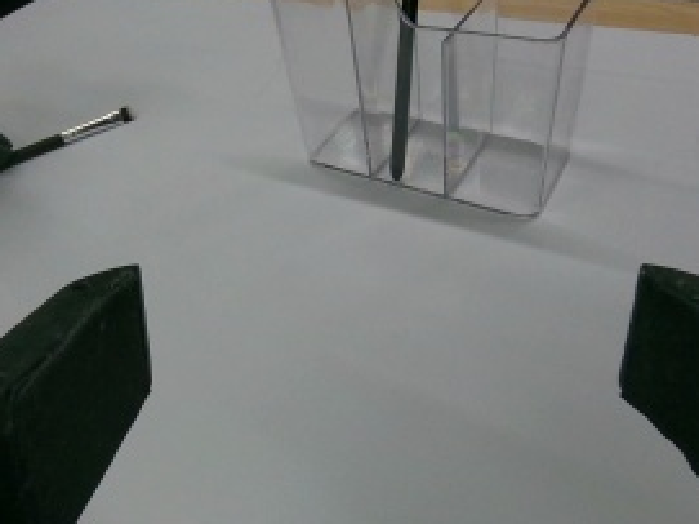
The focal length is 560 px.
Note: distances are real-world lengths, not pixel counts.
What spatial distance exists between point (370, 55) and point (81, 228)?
0.180 meters

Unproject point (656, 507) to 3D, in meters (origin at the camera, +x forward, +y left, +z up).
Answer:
(0.168, -0.091, -0.072)

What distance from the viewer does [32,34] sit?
0.507 m

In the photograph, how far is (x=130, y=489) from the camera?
0.193 metres

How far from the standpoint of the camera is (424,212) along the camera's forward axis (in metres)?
0.269

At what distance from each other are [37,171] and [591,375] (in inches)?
13.00

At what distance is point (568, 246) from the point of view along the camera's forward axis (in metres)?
0.242

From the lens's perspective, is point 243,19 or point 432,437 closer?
point 432,437

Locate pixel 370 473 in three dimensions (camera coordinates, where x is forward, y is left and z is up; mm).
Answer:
(186, -7, -70)

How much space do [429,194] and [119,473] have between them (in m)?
0.181

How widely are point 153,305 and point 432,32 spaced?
0.166 metres

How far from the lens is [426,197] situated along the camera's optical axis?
0.277 meters

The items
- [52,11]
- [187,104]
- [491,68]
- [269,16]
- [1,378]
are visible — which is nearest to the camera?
[1,378]

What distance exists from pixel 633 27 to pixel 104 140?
1.225 feet

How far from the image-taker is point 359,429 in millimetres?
197

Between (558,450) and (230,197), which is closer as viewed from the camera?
(558,450)

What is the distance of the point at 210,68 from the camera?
0.408 meters

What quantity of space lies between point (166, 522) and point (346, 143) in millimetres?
185

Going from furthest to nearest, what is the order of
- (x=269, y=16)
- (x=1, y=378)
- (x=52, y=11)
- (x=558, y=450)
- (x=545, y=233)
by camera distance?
1. (x=52, y=11)
2. (x=269, y=16)
3. (x=545, y=233)
4. (x=558, y=450)
5. (x=1, y=378)

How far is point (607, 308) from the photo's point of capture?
218mm

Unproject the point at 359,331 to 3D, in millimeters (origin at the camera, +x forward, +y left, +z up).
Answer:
(227, -4, -28)

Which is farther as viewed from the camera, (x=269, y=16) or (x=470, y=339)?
(x=269, y=16)

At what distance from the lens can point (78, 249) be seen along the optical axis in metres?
0.287
